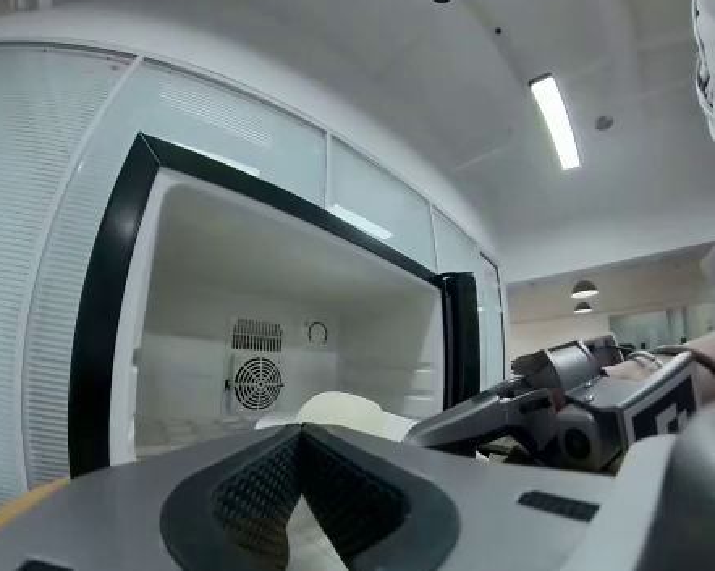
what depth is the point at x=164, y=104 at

The depth of the point at x=164, y=104 is 68.6 cm.

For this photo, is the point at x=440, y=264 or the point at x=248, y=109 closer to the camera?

Between the point at x=440, y=264 and the point at x=248, y=109, the one that comes first in depth is the point at x=248, y=109.

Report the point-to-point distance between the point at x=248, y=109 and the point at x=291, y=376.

Straight-line distance, the point at x=248, y=109 to the point at x=291, y=376: 125.0 cm.

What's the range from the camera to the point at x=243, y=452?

The camera is separated from the point at x=243, y=452 by 6.7 cm.

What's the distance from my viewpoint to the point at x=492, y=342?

The camera sees the point at x=492, y=342 at a depth of 275.7 cm.

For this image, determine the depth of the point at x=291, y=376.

The range from the camera to the point at x=291, y=376 is 37.1 cm.

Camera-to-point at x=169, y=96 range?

The distance from the camera to the point at x=169, y=96 is 70.3 cm.

